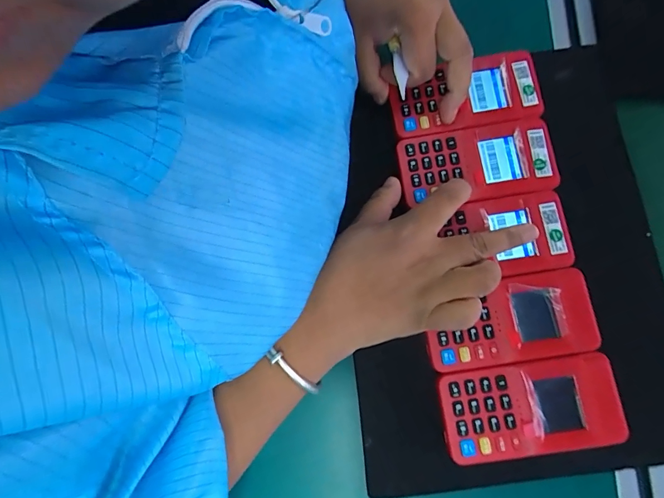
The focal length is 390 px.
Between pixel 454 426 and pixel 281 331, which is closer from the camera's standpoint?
pixel 281 331

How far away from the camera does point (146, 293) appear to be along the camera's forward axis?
0.152 meters

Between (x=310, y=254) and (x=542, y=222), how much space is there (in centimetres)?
18.2

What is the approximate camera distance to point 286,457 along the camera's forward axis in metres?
0.443

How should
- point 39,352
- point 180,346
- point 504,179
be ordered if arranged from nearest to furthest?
point 39,352
point 180,346
point 504,179

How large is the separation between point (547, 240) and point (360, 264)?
14.6 cm

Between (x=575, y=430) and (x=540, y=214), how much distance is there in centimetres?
15.4

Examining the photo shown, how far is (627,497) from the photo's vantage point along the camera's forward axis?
280 millimetres

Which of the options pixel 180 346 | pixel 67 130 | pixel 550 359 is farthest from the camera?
pixel 550 359

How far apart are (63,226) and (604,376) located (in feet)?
1.070

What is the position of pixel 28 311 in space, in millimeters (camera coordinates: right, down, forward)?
(-99, 20, 129)

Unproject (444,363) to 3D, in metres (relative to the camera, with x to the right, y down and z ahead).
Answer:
(0.082, 0.083, 0.279)

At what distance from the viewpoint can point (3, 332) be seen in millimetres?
126

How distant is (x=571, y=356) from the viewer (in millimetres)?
268

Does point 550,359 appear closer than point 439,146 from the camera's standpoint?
Yes

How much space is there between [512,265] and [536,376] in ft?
0.265

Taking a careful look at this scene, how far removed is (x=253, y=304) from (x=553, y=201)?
23.8 cm

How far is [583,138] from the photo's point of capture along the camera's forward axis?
37.2 centimetres

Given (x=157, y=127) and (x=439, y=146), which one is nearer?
(x=157, y=127)

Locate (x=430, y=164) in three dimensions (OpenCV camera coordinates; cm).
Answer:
(8.0, -6.8, 31.0)

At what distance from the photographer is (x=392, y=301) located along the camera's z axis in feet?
0.836

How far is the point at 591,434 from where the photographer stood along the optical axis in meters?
0.257

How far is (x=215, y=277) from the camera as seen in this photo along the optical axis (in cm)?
18.4
